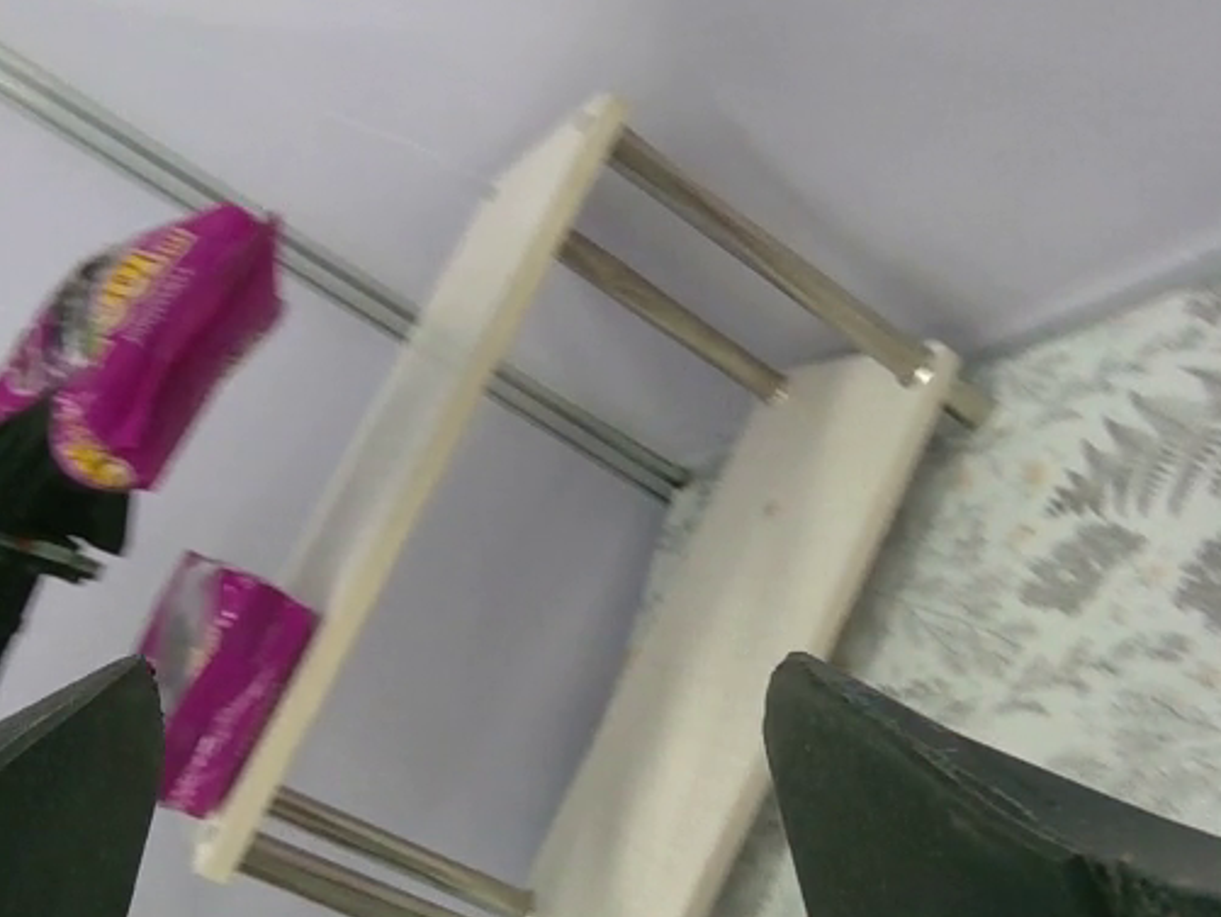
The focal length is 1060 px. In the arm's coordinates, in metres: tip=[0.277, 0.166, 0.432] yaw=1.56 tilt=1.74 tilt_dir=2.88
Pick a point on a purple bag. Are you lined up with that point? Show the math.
Purple bag: at (159, 312)
Going straight down, the gripper lands: right of the picture
Gap right in the picture ≈ -0.127 m
Gap up in the picture ≈ 0.324 m
Picture right, in the arm's axes = (cos(yaw), sin(yaw)) = (cos(1.56), sin(1.56)) = (0.011, 1.000)
Picture up, in the arm's axes = (-sin(yaw), cos(yaw)) = (-1.000, 0.011)
Move = gap right * picture right + gap up * picture up = -0.127 * (0.011, 1.000) + 0.324 * (-1.000, 0.011) = (-0.325, -0.123) m
New position = tip + move = (0.277, 0.166) + (-0.325, -0.123) = (-0.048, 0.043) m
Length of the move = sqrt((-0.325)^2 + (-0.123)^2) = 0.347 m
Lined up (within 0.02 m)? 0.347 >= 0.02, so no
